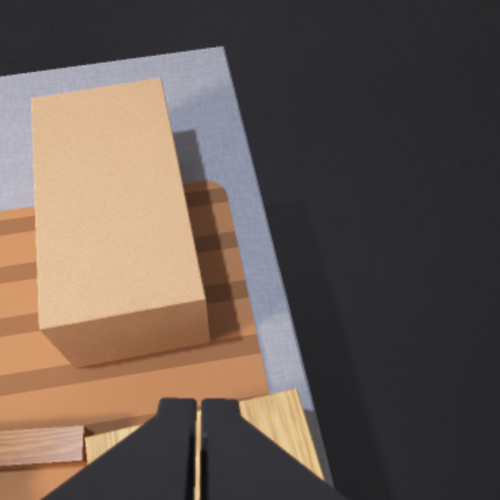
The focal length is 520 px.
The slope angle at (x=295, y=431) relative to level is 0°.
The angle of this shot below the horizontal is 61°.
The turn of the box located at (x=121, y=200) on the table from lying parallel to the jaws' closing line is 79°.
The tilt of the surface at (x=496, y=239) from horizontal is 0°.
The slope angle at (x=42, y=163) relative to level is 0°.
